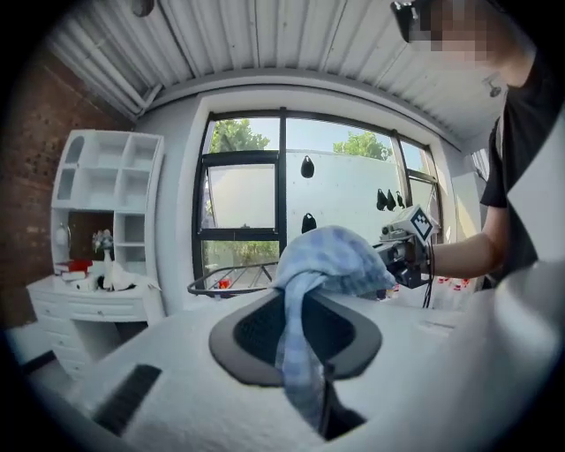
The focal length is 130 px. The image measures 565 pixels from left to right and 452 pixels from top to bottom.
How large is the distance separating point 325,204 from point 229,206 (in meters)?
1.051

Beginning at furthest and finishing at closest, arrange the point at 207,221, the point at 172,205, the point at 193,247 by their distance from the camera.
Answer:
the point at 207,221, the point at 193,247, the point at 172,205

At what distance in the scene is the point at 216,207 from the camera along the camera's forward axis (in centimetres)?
139.7

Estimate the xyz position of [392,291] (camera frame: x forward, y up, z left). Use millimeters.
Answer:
(1123, -760, -1135)

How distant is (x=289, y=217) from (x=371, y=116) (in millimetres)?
1778

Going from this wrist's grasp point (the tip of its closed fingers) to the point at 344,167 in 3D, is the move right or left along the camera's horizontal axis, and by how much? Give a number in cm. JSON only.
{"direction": "right", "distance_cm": 67.8}

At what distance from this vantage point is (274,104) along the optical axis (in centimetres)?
131.6

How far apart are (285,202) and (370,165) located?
4.021 ft

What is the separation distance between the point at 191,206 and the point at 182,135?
2.472 ft

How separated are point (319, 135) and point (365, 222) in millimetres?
1211

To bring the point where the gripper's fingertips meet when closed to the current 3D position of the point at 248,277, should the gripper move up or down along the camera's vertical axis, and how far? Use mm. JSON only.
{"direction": "down", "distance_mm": 558}

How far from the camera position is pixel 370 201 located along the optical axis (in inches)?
57.28

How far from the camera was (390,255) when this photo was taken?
20.1 cm

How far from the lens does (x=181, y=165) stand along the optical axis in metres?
1.000

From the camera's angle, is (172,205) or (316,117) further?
(316,117)

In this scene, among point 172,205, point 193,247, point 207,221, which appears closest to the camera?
point 172,205

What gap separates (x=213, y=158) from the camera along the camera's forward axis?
4.248 ft

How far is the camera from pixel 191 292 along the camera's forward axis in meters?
0.524

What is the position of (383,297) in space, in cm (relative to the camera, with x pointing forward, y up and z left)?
(109.5, -78.1, -99.4)

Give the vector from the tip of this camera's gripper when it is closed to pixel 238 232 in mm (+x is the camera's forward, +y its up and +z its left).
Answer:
(1169, -55, 490)

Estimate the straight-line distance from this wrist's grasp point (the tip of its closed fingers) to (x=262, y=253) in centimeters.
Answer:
133.3

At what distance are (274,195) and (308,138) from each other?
843mm

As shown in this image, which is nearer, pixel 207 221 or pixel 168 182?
pixel 168 182

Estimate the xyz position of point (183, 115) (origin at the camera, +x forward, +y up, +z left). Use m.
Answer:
(1.029, 1.205, 1.175)

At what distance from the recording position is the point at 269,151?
1342 mm

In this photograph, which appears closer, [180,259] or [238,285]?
[180,259]

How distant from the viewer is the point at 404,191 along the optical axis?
1.446 meters
